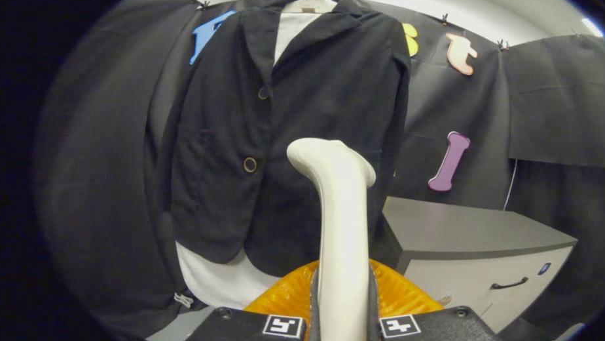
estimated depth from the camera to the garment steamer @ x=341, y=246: 112 millimetres.
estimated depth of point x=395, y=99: 325 millimetres.
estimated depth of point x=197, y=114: 332 millimetres.
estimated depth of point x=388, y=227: 312 millimetres.
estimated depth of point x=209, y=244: 316 millimetres.
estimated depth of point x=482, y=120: 687 millimetres.
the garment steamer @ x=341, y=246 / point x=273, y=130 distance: 253 millimetres.
